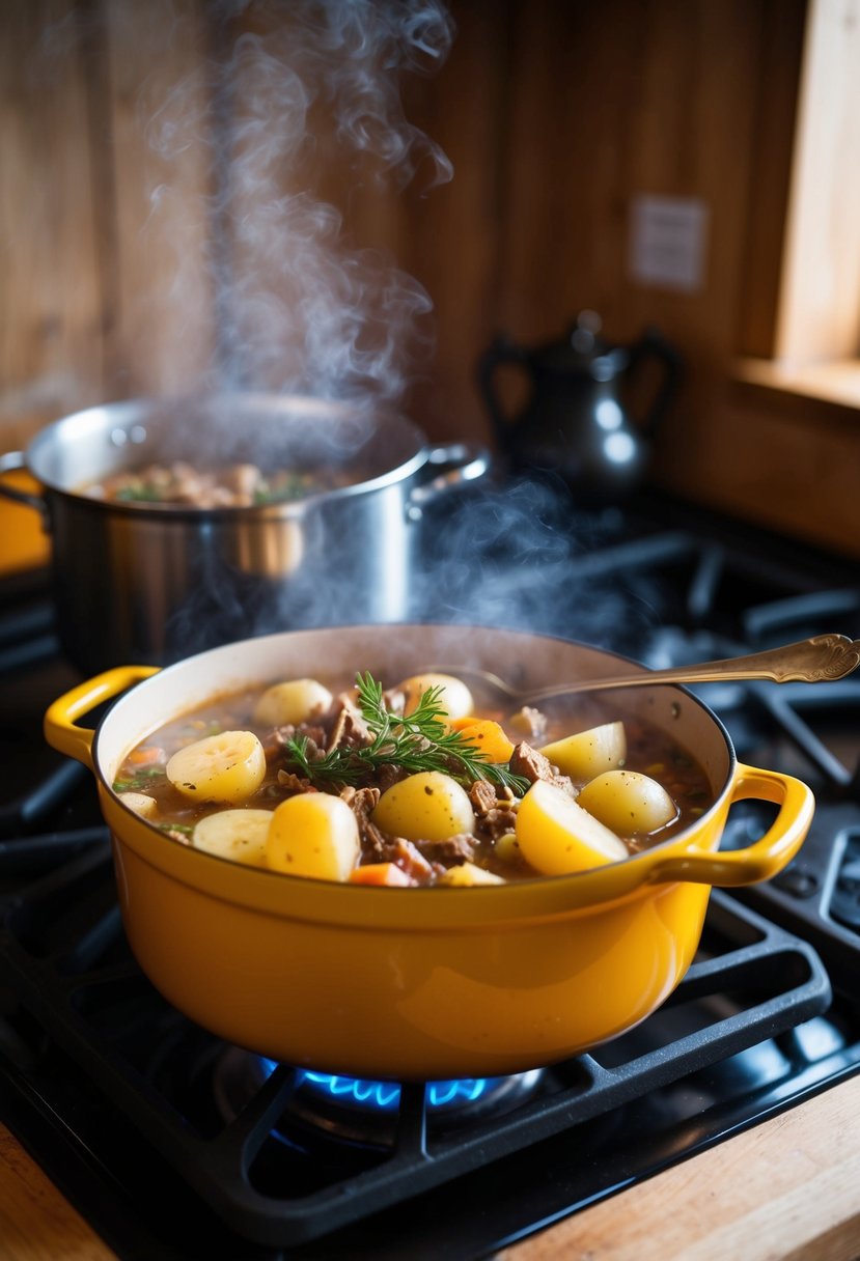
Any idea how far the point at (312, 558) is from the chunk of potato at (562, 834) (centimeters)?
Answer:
~37.2 centimeters
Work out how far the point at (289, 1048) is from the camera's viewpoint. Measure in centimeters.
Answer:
~83.7 centimeters
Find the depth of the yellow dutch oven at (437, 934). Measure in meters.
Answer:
~0.793 meters
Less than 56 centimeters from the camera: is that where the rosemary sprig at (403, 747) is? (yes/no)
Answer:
no
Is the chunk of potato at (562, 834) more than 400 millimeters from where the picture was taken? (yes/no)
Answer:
yes
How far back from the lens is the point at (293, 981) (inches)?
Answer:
~32.2 inches
